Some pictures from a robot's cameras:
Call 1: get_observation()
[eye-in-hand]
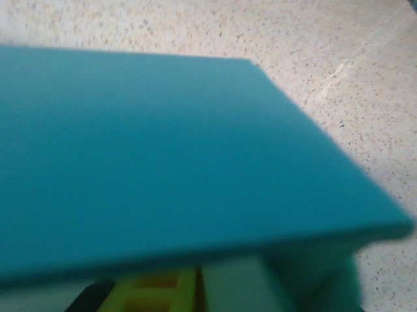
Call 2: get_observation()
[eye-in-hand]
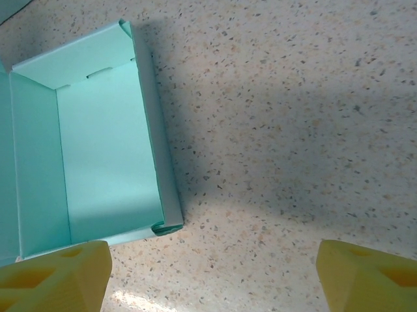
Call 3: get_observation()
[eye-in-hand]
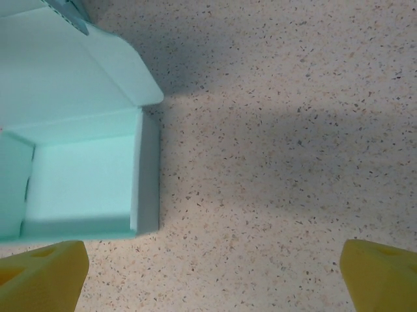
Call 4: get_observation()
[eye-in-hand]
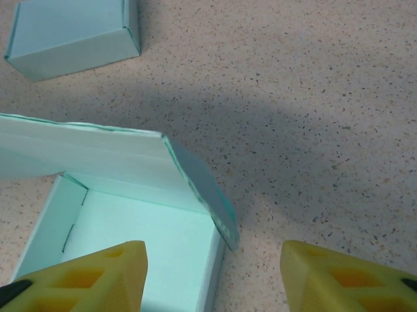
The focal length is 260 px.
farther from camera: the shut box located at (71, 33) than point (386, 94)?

yep

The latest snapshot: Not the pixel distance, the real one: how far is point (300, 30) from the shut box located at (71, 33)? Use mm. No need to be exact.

270 mm

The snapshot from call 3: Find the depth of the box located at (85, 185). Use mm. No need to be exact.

260 mm

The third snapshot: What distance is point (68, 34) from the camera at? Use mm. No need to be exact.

147 mm

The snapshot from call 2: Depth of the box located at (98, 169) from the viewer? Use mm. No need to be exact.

210 mm

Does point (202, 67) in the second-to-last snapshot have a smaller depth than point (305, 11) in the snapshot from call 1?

yep

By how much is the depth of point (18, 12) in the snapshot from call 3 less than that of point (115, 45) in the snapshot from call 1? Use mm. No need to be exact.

65 mm

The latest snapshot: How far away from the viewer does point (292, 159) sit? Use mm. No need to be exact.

241 mm

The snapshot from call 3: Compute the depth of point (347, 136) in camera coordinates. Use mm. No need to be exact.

216 mm

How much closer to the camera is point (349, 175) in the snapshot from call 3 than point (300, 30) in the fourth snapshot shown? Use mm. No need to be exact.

95 mm

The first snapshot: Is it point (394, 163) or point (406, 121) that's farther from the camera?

point (406, 121)

